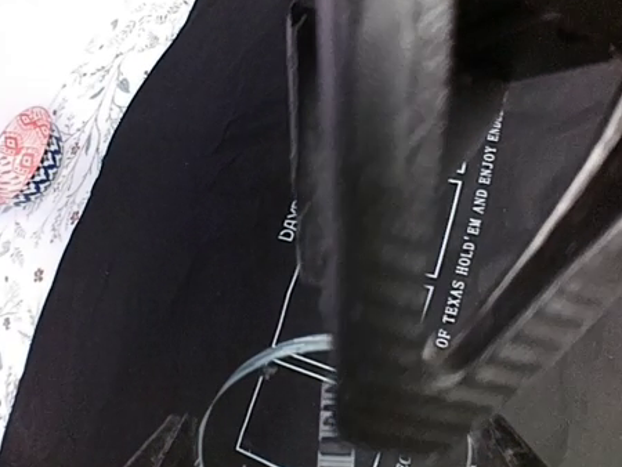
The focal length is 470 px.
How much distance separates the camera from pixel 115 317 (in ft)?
1.25

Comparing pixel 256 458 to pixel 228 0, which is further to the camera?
pixel 228 0

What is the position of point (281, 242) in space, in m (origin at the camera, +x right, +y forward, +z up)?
(-0.022, 0.348, -0.007)

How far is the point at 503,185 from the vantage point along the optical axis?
0.30 metres

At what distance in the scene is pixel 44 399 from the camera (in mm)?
380

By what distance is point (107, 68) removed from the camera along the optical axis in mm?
512

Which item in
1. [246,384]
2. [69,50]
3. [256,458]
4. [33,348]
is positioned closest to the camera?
[256,458]

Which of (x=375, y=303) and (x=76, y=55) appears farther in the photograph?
(x=76, y=55)

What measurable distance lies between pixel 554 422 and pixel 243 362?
0.21 m

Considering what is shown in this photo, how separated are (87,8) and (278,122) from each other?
373mm

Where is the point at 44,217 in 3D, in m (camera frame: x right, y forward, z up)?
(-0.292, 0.461, 0.013)

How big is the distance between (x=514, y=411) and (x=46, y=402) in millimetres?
395

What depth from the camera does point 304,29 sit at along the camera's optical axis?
118 millimetres

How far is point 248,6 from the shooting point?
0.46 m

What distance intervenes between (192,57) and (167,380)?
316mm

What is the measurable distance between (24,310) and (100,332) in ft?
0.41

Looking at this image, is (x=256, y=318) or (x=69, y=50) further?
(x=69, y=50)

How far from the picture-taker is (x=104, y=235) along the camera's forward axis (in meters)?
0.41

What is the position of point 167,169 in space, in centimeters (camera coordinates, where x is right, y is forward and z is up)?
(-13.0, 41.2, 5.7)

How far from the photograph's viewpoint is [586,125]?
0.29 meters

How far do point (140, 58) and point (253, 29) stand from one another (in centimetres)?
14.9

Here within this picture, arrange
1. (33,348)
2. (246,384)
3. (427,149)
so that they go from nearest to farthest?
(427,149) < (246,384) < (33,348)

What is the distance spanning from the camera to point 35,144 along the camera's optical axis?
0.48 m
